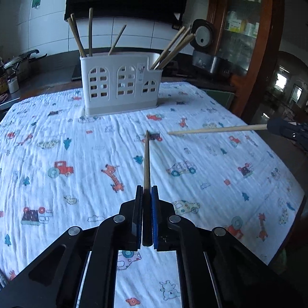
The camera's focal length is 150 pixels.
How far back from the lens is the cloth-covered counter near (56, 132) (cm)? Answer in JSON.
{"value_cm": 25.9}
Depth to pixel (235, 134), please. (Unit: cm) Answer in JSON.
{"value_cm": 35.5}
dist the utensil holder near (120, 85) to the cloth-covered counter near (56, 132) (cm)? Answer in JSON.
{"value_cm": 17.6}
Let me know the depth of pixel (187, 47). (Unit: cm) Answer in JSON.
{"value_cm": 107.5}
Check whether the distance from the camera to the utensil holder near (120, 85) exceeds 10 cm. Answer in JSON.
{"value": true}
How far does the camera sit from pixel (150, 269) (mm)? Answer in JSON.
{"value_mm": 125}
